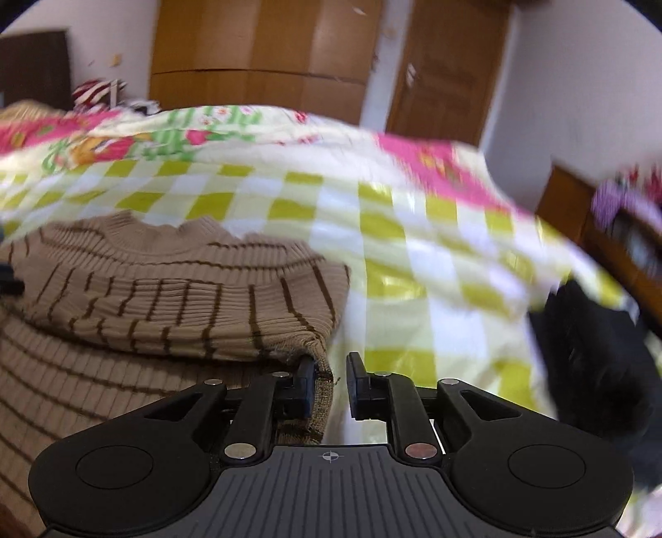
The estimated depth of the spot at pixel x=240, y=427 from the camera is 2.5 inches.
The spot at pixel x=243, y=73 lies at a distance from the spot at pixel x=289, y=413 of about 90.7 inches.
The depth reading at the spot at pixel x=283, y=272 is 10.5 inches.
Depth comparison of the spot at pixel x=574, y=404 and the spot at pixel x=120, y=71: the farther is the spot at pixel x=120, y=71.
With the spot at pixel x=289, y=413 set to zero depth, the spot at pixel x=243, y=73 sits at 63.8 inches.
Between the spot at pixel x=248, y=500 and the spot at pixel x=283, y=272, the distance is 9.1 inches.
